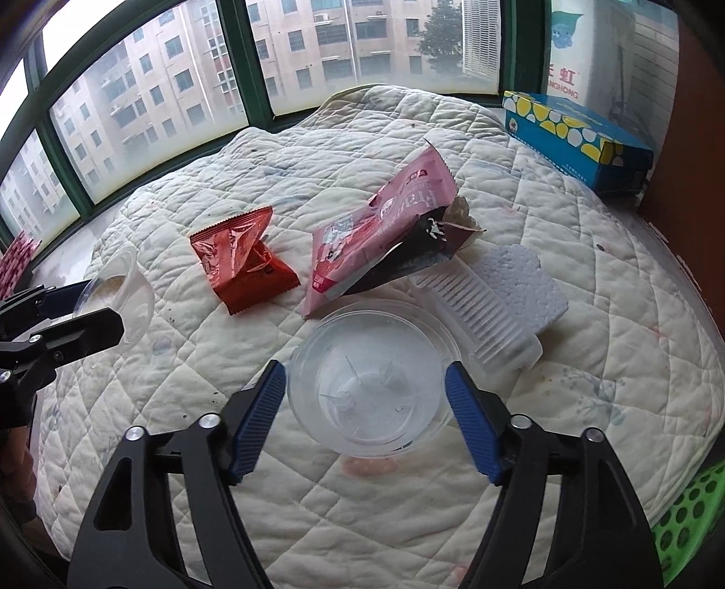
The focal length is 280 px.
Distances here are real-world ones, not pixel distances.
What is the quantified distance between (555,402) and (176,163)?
2.504ft

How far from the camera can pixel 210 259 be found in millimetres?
211

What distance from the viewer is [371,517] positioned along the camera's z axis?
0.110 meters

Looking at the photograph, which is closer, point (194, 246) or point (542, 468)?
point (542, 468)

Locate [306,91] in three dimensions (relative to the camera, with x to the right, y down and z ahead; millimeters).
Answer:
(-129, -439, 481)

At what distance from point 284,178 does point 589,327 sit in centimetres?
37.0

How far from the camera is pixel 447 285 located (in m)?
0.139

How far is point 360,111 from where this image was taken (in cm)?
44.7

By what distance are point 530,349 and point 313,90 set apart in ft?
2.052

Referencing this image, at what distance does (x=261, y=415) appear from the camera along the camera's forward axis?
8.5cm

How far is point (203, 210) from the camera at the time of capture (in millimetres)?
321

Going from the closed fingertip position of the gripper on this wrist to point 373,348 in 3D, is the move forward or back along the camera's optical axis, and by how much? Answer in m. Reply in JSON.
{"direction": "forward", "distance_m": 0.029}

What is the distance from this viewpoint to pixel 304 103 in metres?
0.503

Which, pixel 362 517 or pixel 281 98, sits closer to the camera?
pixel 362 517

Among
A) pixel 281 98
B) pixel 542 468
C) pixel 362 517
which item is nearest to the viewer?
pixel 542 468

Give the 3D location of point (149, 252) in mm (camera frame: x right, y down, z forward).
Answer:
(-285, -54, 284)

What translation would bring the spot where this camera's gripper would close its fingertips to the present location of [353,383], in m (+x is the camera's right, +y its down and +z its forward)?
(-0.008, 0.015, 0.023)

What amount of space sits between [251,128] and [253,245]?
1.302ft

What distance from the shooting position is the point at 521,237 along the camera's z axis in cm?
21.9

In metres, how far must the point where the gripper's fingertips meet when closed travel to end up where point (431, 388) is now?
0.039

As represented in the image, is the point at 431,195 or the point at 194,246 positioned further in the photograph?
the point at 194,246

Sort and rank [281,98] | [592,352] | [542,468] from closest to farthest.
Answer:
[542,468]
[592,352]
[281,98]

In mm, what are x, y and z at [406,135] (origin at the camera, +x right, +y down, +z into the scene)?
(62, -242, 377)

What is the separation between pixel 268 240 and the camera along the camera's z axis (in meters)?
0.254

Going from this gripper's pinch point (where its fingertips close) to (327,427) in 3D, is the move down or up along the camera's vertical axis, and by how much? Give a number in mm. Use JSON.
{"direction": "down", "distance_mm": 38}

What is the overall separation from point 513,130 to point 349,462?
50.3cm

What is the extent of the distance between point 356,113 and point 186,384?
1.655 feet
